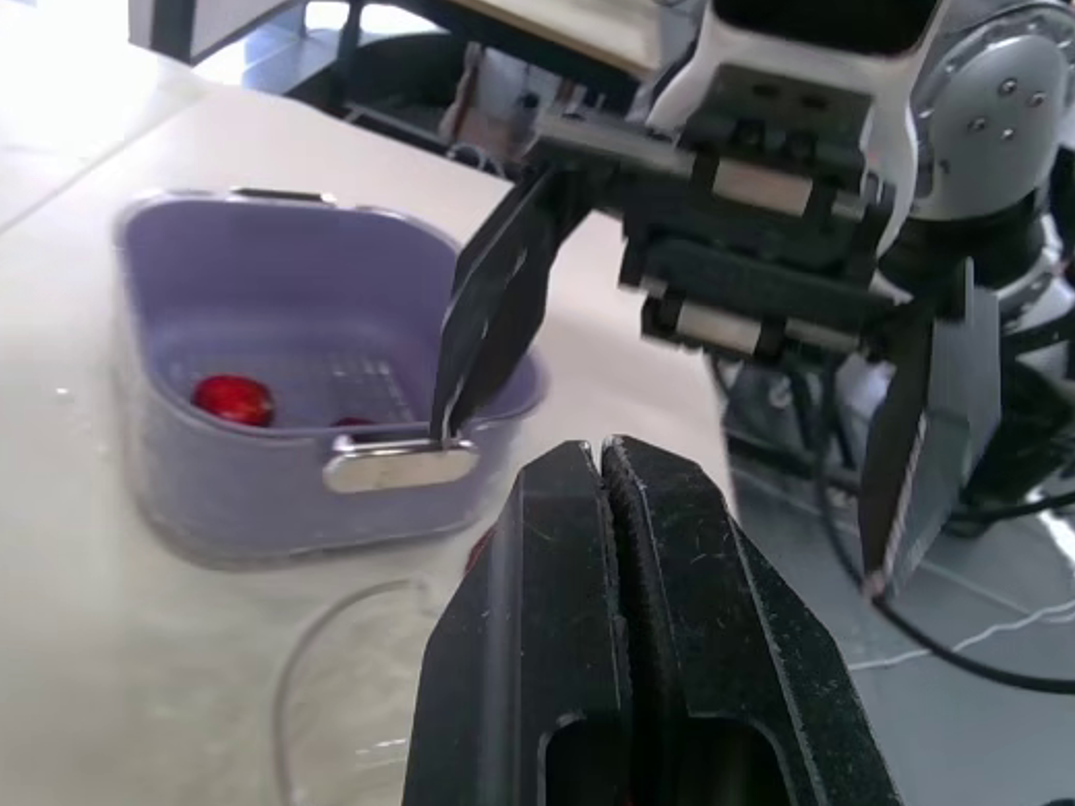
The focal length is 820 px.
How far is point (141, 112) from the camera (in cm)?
54.1
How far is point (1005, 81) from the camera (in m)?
0.221
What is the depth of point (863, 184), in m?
0.154
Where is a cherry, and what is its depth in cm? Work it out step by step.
Location: (232, 397)
Opposite edges: (194, 389), (271, 406)
Span in the image = √((271 − 194)² + (406 − 389)²) = 79 px
Physical span ≈ 2.9 cm
Distance = focal length × physical span ÷ span in the image = 820 × 2.9 ÷ 79 = 30.1 cm
